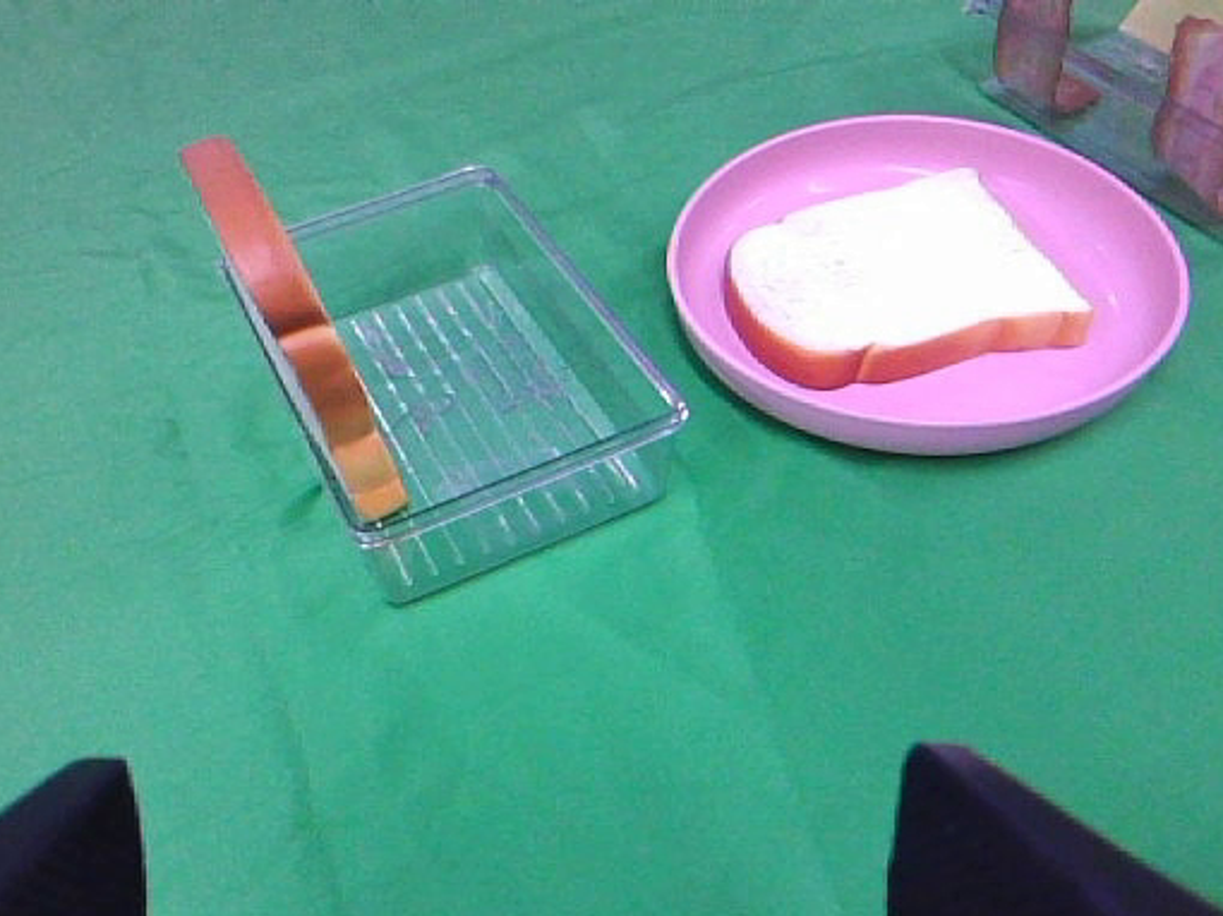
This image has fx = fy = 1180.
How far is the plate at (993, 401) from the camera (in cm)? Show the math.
Physical size: about 20.7 cm
Edge pixels: (670, 285), (1188, 285)
Size in the image = 1188 - 670 = 518 px
Distance = focal length * physical size / size in the image = 1180 * 20.7 / 518 = 47.2 cm
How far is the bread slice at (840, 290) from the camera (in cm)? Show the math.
Physical size: about 13.4 cm
Edge pixels: (730, 312), (1039, 252)
Size in the image = sqrt((1039 - 730)^2 + (312 - 252)^2) = 315 px
Distance = focal length * physical size / size in the image = 1180 * 13.4 / 315 = 50.2 cm
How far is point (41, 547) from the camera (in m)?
0.481
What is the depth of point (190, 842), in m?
0.391
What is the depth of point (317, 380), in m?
0.412
